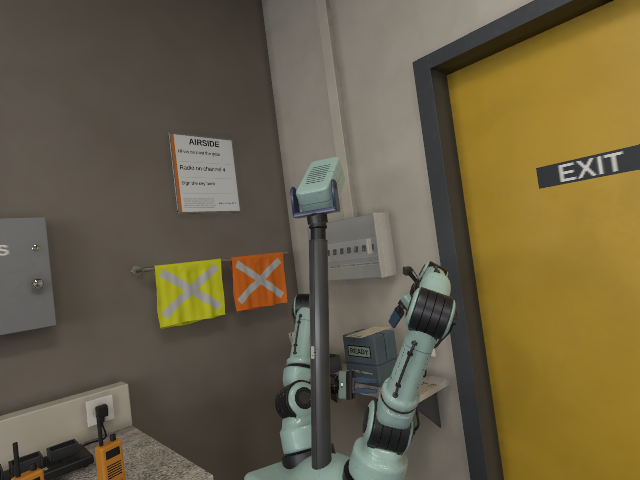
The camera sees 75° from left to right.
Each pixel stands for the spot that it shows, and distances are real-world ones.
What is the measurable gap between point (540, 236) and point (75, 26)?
6.112 ft

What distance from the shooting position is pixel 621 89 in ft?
3.928

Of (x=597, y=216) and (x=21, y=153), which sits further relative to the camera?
(x=21, y=153)

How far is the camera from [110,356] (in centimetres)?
153.8

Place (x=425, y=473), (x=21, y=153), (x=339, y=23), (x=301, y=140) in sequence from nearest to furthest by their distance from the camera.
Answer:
(x=21, y=153) < (x=425, y=473) < (x=339, y=23) < (x=301, y=140)

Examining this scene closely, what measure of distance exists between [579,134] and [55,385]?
74.50 inches

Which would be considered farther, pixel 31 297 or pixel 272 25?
pixel 272 25

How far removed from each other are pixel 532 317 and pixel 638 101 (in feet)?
2.366

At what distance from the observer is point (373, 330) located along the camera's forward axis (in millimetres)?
1678

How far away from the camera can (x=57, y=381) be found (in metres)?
1.418

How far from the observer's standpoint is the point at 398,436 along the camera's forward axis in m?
0.946

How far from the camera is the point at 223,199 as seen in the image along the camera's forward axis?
1927mm

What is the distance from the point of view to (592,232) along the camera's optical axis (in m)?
1.273

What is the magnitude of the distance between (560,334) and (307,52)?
161.4 cm

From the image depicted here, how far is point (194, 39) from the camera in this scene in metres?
1.930

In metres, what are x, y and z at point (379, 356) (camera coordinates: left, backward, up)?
(-0.224, -1.563, -0.438)

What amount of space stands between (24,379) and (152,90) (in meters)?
1.192

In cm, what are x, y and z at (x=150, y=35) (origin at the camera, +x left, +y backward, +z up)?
(72.9, -178.7, 88.0)

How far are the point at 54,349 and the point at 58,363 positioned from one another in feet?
0.165

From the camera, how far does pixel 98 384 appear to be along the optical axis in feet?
4.923

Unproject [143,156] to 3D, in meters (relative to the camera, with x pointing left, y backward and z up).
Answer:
(0.725, -1.706, 0.343)

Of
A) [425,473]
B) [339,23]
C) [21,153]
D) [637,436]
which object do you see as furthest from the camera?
[339,23]
